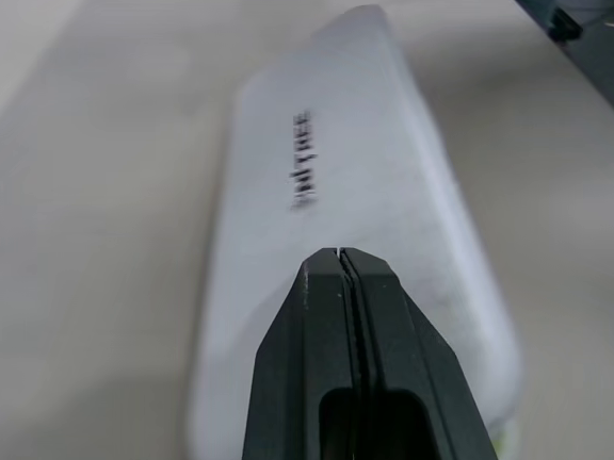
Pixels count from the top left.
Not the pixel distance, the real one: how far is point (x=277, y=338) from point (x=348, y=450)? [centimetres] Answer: Around 2.1 cm
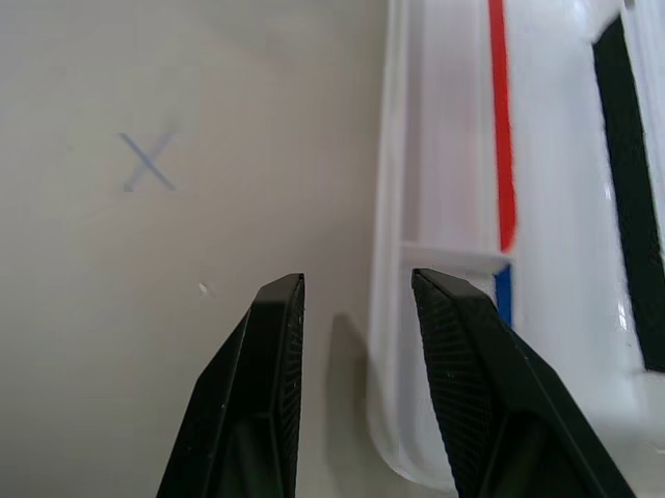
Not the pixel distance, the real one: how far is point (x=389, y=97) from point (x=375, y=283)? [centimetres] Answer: Around 6.8 cm
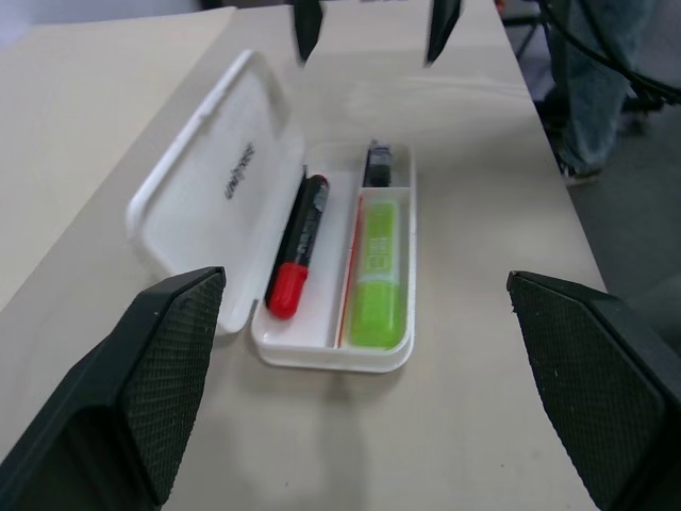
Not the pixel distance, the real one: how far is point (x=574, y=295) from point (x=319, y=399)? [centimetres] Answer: Around 14.5 cm
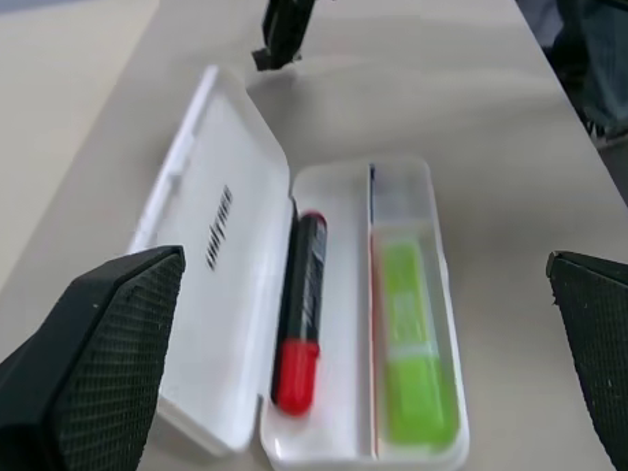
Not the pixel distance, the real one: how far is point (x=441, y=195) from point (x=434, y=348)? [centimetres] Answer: Around 11.1 cm
